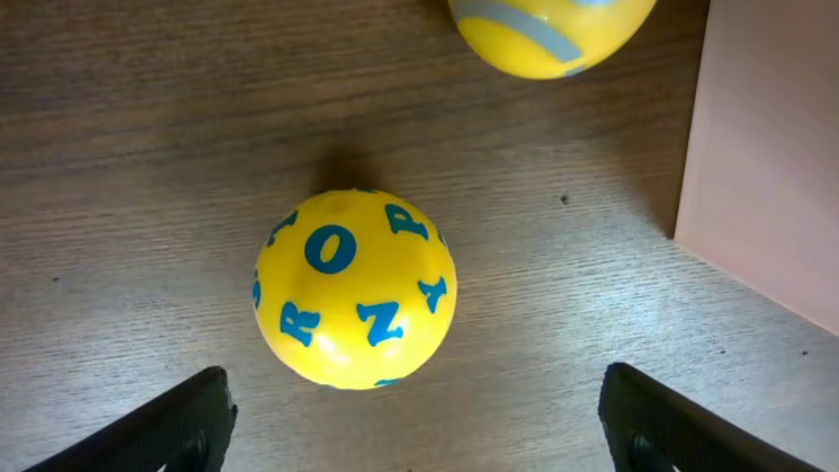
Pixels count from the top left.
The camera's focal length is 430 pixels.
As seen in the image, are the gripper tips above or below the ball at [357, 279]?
In the image, the gripper tips are below the ball at [357, 279].
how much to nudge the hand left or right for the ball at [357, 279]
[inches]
0.6 inches left, more or less.
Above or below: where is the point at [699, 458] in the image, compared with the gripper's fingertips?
In the image, the point at [699, 458] is below the gripper's fingertips.
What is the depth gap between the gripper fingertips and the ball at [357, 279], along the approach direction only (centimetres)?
Estimated 2.8 centimetres.
